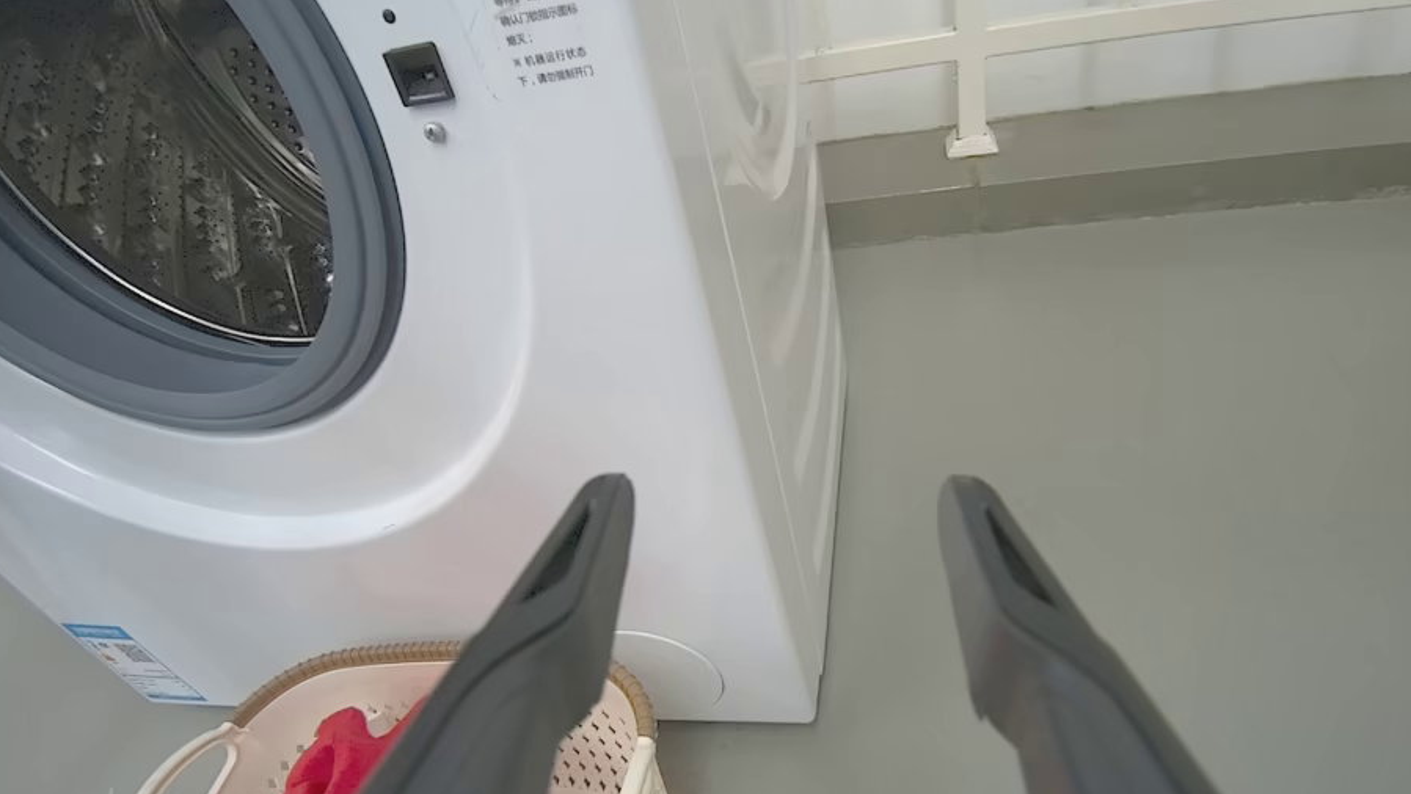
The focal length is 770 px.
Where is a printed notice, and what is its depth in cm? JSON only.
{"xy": [534, 2], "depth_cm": 27.1}
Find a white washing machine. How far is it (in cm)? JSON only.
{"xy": [291, 229], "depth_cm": 66.3}
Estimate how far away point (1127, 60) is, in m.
1.139
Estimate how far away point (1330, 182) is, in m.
0.962
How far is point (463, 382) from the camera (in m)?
0.398
